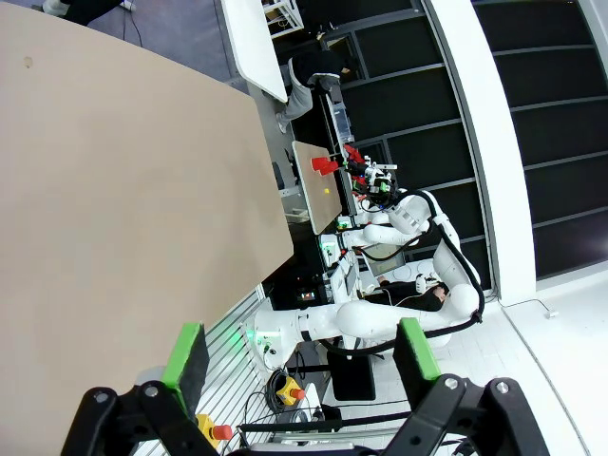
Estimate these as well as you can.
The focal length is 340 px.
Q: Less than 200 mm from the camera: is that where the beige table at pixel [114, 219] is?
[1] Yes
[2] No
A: [2]
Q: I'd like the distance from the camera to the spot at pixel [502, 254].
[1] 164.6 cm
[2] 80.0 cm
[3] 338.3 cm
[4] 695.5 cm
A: [3]
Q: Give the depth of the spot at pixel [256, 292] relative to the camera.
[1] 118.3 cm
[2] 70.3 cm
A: [1]
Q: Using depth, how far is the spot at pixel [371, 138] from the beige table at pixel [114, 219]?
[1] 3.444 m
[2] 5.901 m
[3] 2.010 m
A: [1]
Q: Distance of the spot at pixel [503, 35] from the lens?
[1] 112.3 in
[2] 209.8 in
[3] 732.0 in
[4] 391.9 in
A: [1]
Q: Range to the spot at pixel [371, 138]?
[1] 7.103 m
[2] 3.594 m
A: [2]
